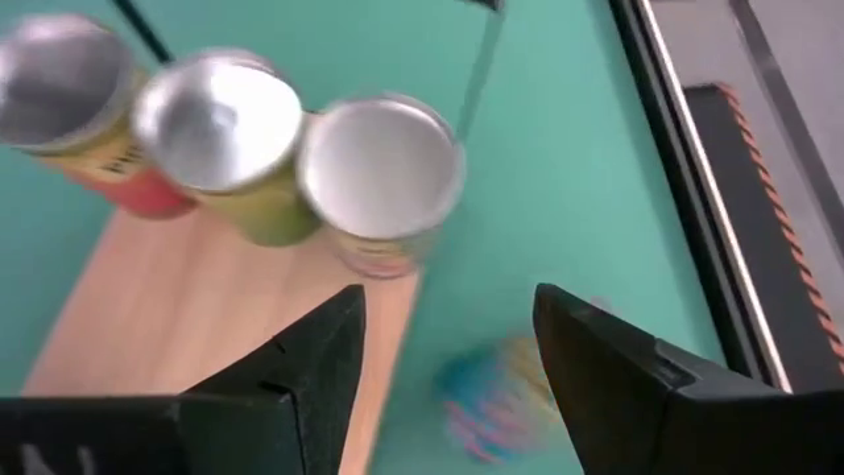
In the direction the gripper is pointing, how far off is the blurred blue can at x=482, y=395, in inches? About 5.5 inches, forward only.
left/right + up/down from the gripper's centerline to the blurred blue can at x=482, y=395
Give it in inches. You'd go 1.2 inches to the right and 5.9 inches down.
